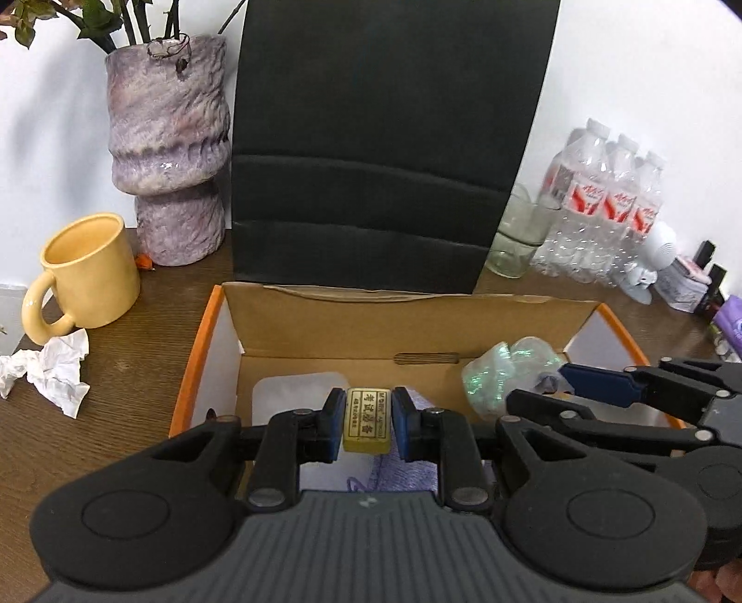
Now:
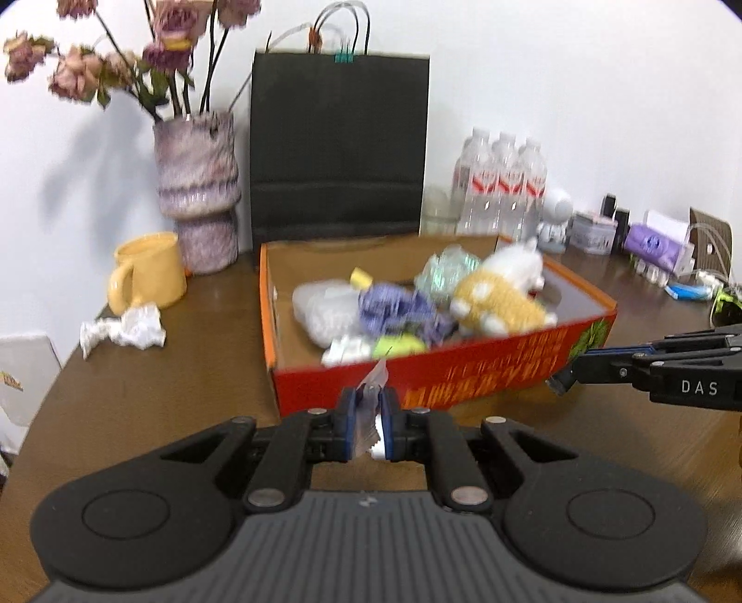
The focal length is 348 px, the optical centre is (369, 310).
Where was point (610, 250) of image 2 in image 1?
[693, 309]
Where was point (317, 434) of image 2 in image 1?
on the gripper
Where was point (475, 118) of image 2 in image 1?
[591, 105]
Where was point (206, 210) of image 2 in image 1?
[167, 186]
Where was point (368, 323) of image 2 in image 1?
hidden
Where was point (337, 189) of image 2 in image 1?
[371, 176]
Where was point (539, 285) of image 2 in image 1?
hidden
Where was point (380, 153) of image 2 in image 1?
[451, 131]
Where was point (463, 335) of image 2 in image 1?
hidden
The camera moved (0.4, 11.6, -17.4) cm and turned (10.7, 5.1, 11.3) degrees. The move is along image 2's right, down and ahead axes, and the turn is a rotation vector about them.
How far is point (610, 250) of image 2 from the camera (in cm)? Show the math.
Match in image 1: (693, 309)
Lens distortion: too large to triangulate
Depth ≈ 69.1 cm
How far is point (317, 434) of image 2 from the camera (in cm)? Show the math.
Match in image 1: it moves with the camera, so can't triangulate
Depth ≈ 9.7 cm
